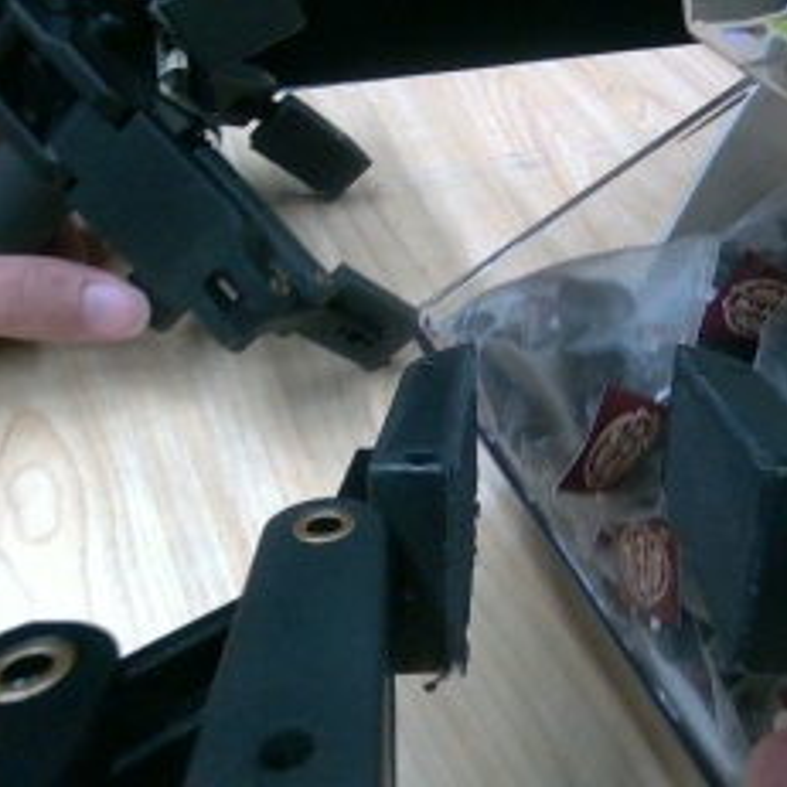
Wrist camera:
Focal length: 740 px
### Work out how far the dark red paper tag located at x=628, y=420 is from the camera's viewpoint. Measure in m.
~0.143 m.

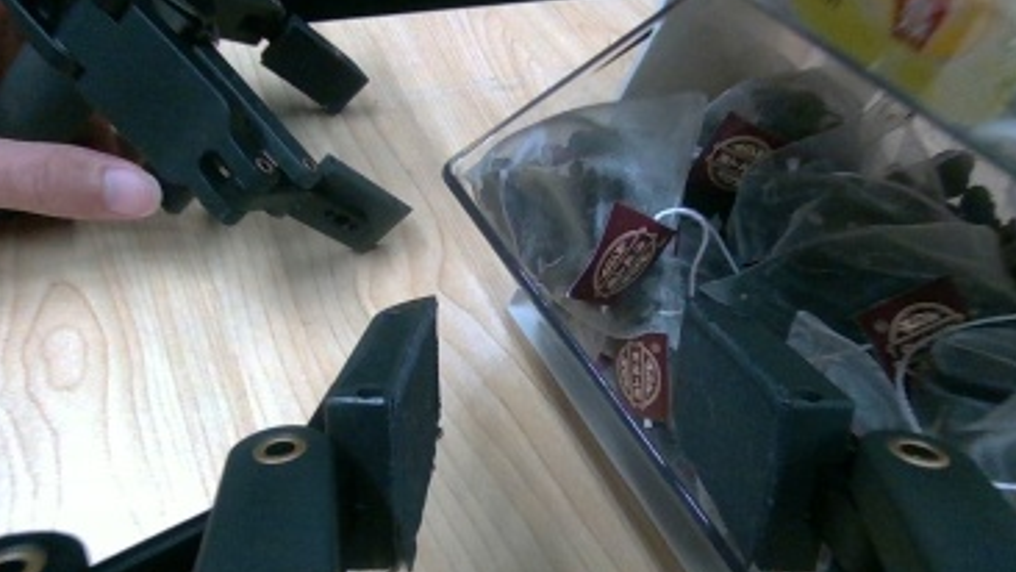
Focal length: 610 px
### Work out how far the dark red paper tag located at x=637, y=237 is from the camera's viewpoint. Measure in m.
~0.134 m.

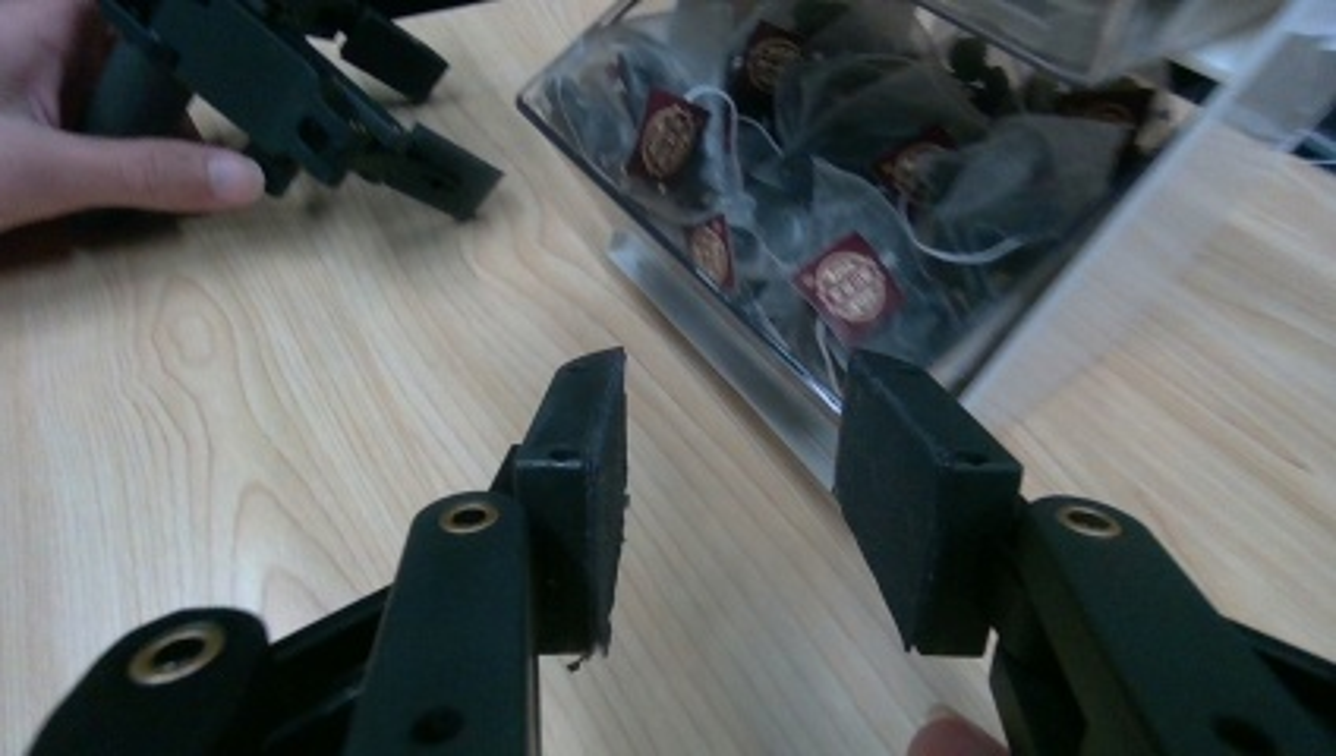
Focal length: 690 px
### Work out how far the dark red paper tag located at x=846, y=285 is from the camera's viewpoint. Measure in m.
~0.146 m.

